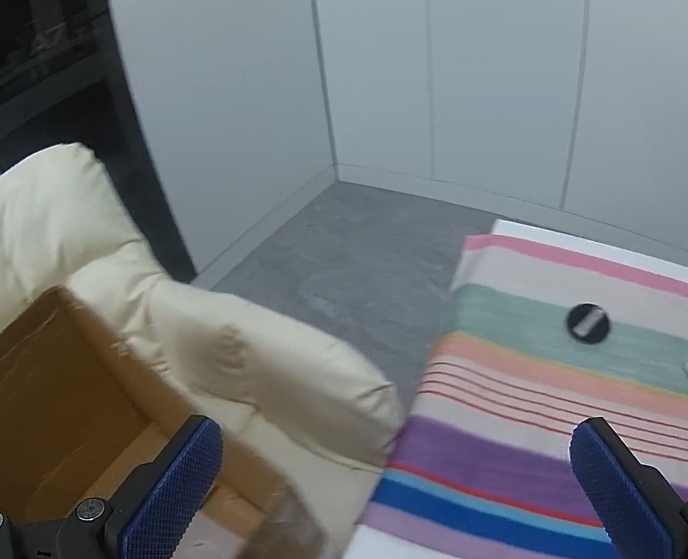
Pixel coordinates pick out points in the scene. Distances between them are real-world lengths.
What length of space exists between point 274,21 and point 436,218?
2.866 ft

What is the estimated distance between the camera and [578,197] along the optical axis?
3.807 ft

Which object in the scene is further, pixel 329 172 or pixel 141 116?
pixel 329 172

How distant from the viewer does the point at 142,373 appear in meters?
0.248

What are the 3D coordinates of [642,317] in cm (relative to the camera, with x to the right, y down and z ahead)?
(35.4, 4.2, 40.3)

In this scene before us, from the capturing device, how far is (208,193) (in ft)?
3.861

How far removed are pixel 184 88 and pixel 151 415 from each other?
907 millimetres

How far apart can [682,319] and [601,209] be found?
0.894m

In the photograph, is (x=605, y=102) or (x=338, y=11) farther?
(x=338, y=11)

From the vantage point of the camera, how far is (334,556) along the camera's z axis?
265 mm

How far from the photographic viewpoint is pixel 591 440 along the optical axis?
0.273 feet

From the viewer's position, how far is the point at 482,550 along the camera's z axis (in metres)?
0.261

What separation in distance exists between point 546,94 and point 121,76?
1.143 m

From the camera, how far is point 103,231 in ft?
1.501

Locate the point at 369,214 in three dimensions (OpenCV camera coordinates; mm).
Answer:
(90, -235, 1482)

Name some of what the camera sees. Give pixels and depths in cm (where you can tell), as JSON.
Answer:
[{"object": "cream armchair", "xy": [26, 243]}, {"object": "cardboard box", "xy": [26, 386]}, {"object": "disc", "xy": [586, 323], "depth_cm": 39.6}]

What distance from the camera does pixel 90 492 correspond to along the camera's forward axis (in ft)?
1.210

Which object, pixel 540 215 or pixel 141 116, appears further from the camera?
pixel 540 215
